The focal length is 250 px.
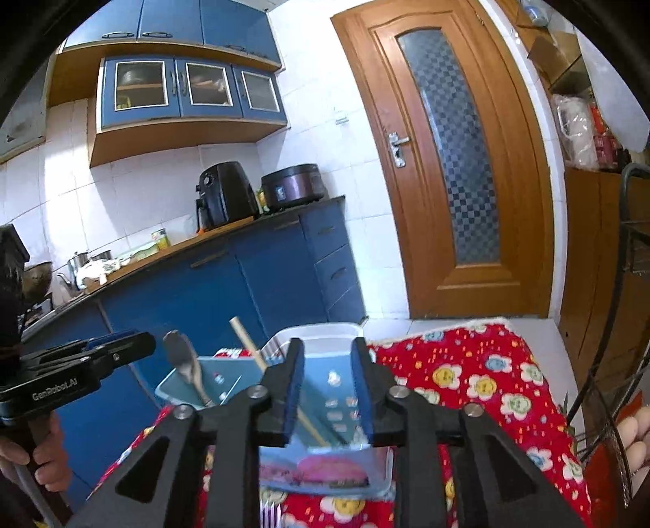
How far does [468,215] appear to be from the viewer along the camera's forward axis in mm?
1044

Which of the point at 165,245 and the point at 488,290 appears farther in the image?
the point at 488,290

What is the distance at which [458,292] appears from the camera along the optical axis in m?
1.209

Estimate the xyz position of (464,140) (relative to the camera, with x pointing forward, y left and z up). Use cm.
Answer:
(89.9, -65.0, 66.5)

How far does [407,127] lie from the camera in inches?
39.18

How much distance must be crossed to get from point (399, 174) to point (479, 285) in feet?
2.328

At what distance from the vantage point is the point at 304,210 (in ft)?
3.534

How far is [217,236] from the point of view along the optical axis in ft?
2.342

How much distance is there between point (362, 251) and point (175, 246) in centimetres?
106.0

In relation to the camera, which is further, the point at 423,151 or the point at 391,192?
the point at 391,192

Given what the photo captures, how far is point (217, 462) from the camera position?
0.148ft

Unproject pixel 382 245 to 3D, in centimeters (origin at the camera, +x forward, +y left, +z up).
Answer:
(136.0, -31.9, 20.3)

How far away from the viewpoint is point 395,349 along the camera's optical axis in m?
0.349

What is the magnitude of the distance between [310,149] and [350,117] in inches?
12.32

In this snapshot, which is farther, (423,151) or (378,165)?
(378,165)

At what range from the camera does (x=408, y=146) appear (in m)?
1.037

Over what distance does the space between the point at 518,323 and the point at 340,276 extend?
3.420 ft
